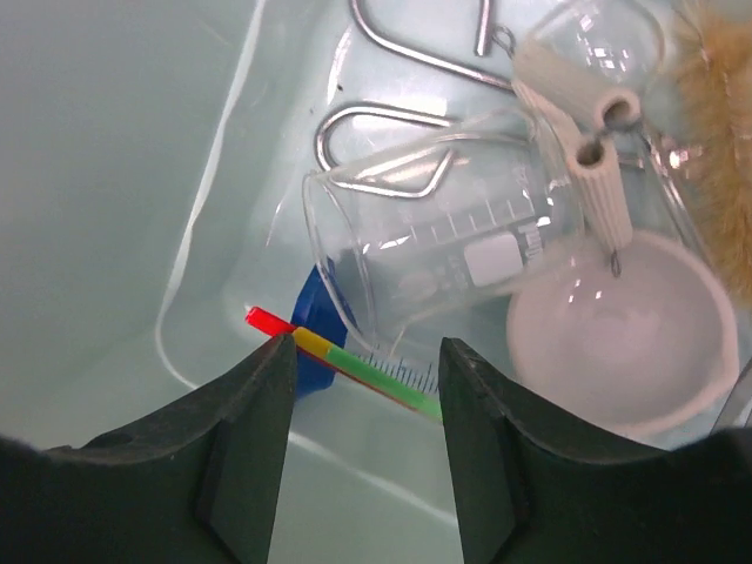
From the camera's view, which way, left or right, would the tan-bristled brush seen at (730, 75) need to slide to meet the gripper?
left

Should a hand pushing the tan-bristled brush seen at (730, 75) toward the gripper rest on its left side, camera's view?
no

